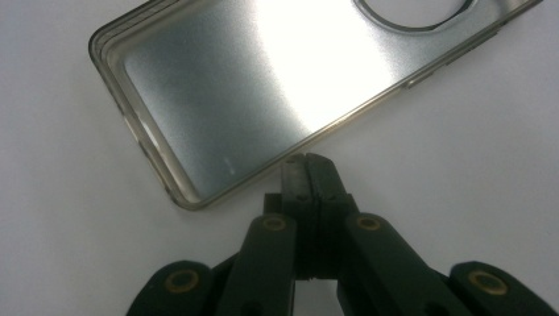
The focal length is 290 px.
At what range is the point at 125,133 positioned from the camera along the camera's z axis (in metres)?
0.115

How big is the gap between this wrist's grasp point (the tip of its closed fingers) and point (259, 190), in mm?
24

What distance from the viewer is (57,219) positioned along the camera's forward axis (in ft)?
0.368

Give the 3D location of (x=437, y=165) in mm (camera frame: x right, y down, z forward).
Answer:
(64, 3, 115)

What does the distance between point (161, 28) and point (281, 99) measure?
0.053 metres

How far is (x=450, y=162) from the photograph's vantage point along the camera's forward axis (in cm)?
11.5

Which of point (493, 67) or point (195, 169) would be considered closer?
point (195, 169)

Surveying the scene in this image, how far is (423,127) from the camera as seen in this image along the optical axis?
0.116m

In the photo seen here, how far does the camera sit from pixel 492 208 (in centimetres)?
11.3

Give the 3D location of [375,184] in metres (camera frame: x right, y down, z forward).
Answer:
(0.034, 0.010, 0.102)

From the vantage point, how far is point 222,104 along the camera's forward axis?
0.375 ft

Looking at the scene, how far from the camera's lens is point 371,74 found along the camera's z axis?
118mm

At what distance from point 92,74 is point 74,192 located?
49mm

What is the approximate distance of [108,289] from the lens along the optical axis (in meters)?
0.110

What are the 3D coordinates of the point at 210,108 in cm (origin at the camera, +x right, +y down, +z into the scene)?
(-2.6, -1.9, 10.8)

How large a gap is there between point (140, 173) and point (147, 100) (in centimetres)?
2.9

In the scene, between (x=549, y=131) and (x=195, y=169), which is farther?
(x=549, y=131)

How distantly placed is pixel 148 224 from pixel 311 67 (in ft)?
0.298

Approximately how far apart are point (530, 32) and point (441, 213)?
86 millimetres

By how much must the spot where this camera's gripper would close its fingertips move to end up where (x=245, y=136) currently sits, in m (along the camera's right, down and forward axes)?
(-0.020, -0.014, -0.011)

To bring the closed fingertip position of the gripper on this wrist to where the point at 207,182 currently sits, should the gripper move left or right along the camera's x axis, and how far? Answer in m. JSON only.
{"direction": "left", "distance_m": 0.032}

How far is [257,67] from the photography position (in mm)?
118

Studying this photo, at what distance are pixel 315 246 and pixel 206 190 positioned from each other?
0.040m

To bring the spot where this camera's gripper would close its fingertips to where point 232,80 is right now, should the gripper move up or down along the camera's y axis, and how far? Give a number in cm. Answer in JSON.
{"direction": "up", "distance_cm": 3.8}
